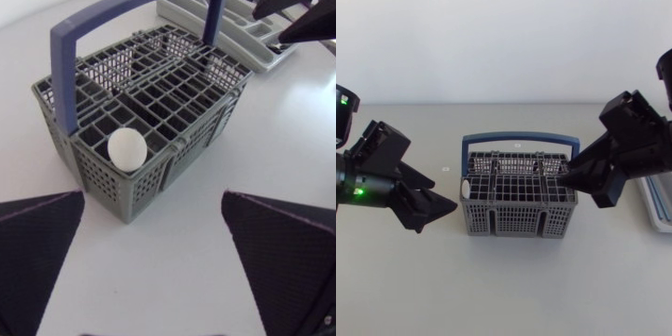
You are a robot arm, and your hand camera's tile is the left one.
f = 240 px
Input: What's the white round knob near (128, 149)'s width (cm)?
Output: 2.8 centimetres
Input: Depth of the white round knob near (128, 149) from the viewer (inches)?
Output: 6.7 inches
